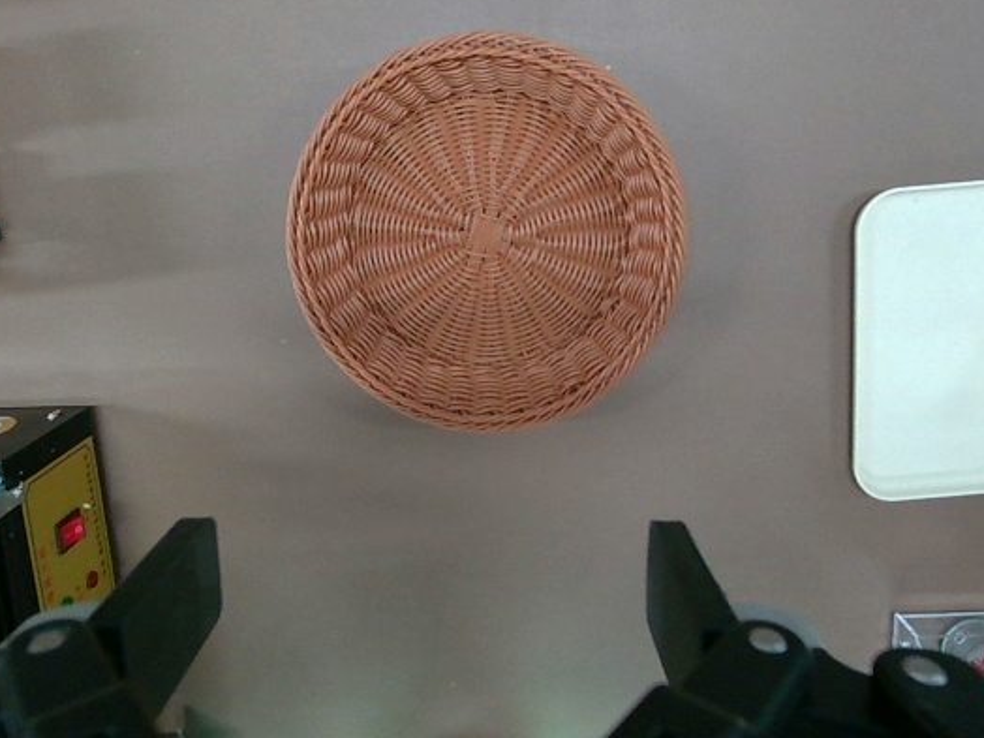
From the jaws, how far left or right is the empty basket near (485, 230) (inches)? Return JSON. Positive means right.
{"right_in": 0.3}
Tool tip moves 40 in along its heading. Still short of the empty basket afterwards? Return JSON.
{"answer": false}
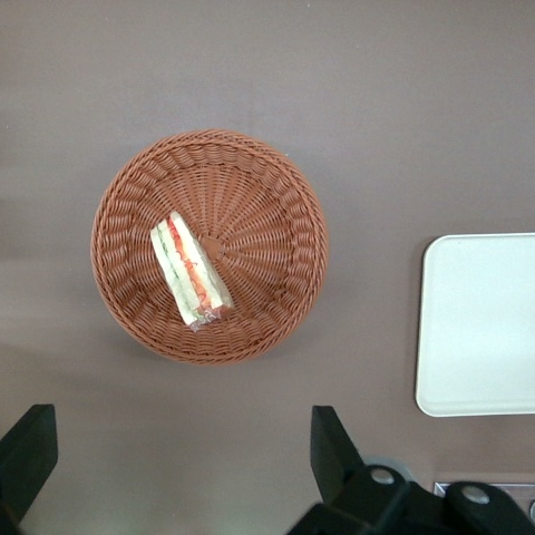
From the jaws, how far left or right is the basket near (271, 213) (inches)? Return JSON. Use signs: + is right.
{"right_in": 3.3}
Tool tip moves 7.5 in along its heading. Still short of the basket afterwards? Return JSON.
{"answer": true}
